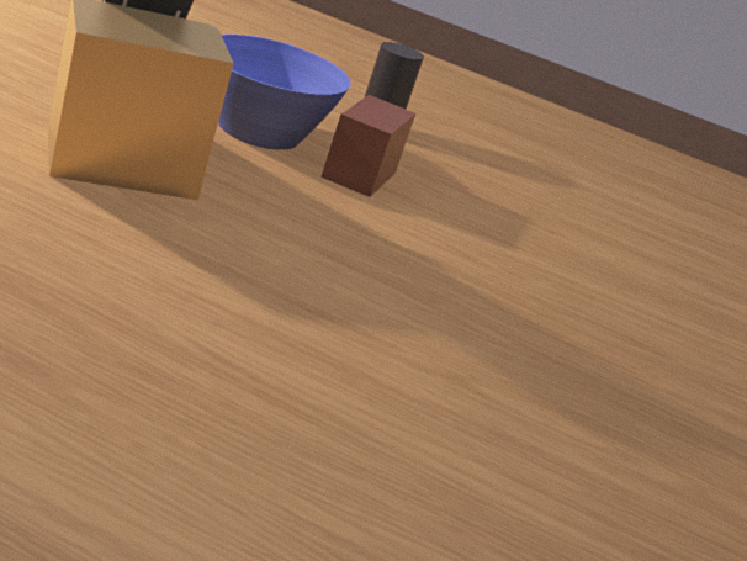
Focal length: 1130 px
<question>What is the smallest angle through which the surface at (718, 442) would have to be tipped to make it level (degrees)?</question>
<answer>0 deg</answer>
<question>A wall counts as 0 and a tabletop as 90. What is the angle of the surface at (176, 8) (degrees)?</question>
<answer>38 deg</answer>
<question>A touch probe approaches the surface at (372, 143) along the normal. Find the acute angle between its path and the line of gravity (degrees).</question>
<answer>90 deg</answer>
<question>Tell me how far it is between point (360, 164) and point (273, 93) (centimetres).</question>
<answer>7 centimetres</answer>
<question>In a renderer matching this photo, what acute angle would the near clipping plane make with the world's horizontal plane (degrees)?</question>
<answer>64 deg</answer>
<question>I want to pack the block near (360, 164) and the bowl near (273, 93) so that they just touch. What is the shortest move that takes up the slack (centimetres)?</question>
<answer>1 centimetre</answer>
